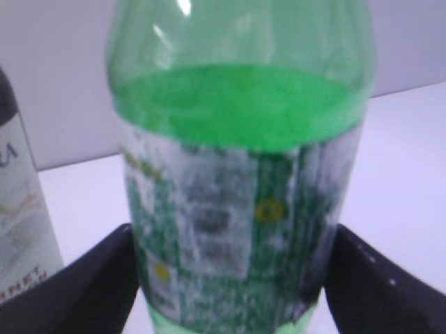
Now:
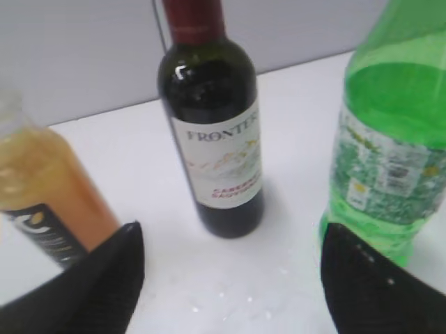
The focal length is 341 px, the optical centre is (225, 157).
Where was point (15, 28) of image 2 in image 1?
out of view
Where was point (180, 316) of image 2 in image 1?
out of view
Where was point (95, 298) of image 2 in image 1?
on the gripper
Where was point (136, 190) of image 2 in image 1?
out of view
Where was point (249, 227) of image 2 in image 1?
out of view
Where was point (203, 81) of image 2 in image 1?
out of view
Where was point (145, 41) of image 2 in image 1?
out of view
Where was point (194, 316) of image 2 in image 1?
out of view
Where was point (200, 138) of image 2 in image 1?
out of view
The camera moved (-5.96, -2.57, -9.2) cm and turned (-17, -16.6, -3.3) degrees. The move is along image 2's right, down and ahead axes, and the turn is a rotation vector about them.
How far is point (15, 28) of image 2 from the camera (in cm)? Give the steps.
Same point in image 1: out of view, so can't triangulate
Estimated depth: about 35.5 cm
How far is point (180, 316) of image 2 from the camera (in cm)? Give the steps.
Same point in image 1: out of view, so can't triangulate
Estimated depth: about 24.9 cm
